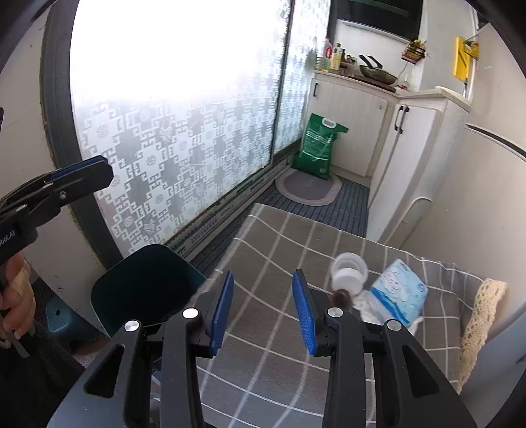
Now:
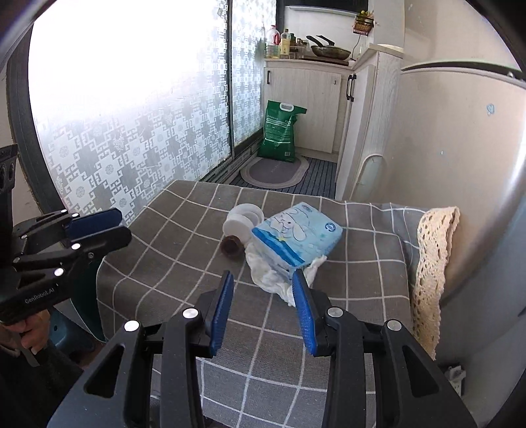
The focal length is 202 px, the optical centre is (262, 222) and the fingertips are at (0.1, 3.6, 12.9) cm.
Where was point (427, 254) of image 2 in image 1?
[479, 316]
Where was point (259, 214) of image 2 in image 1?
[360, 264]
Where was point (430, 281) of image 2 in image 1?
[476, 336]
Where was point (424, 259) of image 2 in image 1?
[475, 319]
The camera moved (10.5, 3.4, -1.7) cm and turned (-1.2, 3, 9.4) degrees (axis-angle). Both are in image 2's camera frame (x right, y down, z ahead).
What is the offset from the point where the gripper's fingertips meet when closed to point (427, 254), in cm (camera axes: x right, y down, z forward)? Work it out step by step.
In image 1: (479, 316)
Lens distortion: too large to triangulate
Estimated depth ~ 13.4 cm
Right of the camera ~ 14.8 cm
Down from the camera ~ 2.9 cm
Offset = (right, down, depth) - fingertips = (14.8, 2.9, 13.4) - (0.1, 3.6, 12.9) = (14.7, -0.7, 0.5) cm
Between the fingers? no
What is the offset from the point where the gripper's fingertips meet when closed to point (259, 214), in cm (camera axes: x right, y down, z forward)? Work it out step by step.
In image 1: (360, 264)
Lens distortion: too large to triangulate
Estimated depth ~ 21.4 cm
Right of the camera = (x - centre x) * depth / focal length = (259 - 262) * 21.4 / 202 = -0.3 cm
Down from the camera = (y - centre y) * depth / focal length = (214 - 222) * 21.4 / 202 = -0.8 cm
Offset = (right, down, depth) - fingertips = (-0.3, -0.8, 21.4) - (0.1, 3.6, 12.9) = (-0.4, -4.4, 8.5) cm
Between the fingers? no
